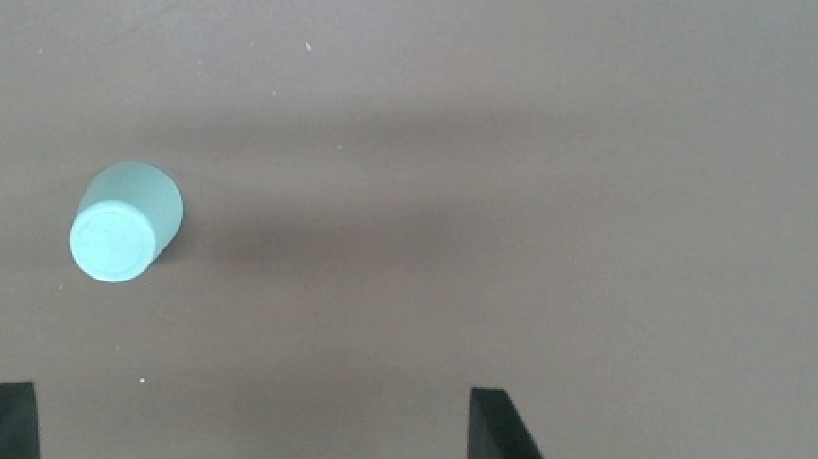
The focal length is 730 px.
Operator: Estimate the distance between the fingertips and the light blue cup. In m, please. Leave out the unit.
Robot: 0.332
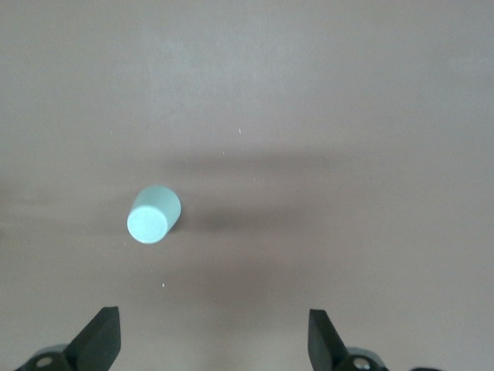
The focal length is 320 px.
Operator: Estimate the distance between the fingertips and the light blue cup. In m, please. Leave out the unit.
Robot: 0.300
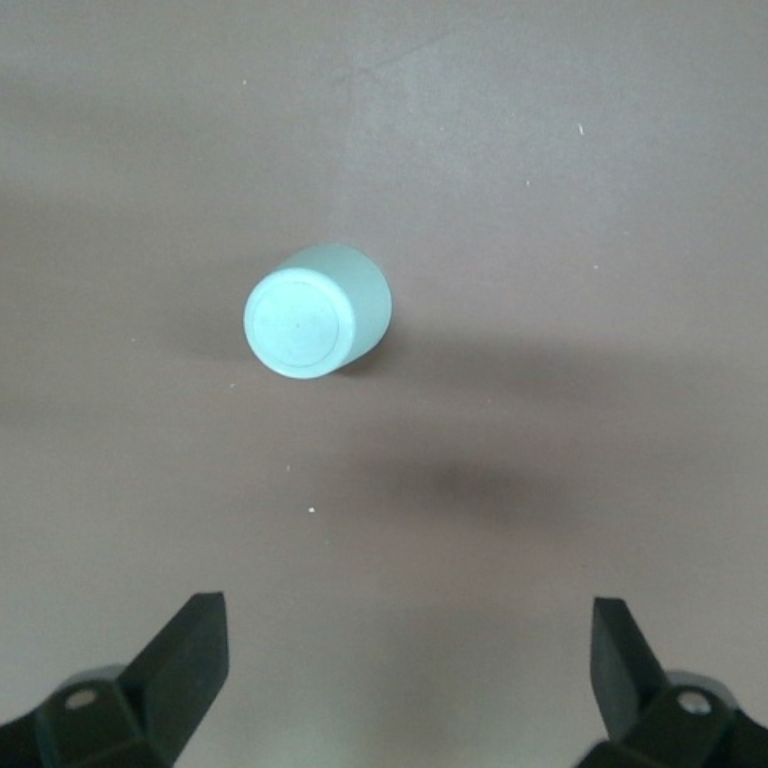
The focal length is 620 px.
Operator: Estimate the distance between the fingertips and the light blue cup. In m, please. Leave out the unit.
Robot: 0.182
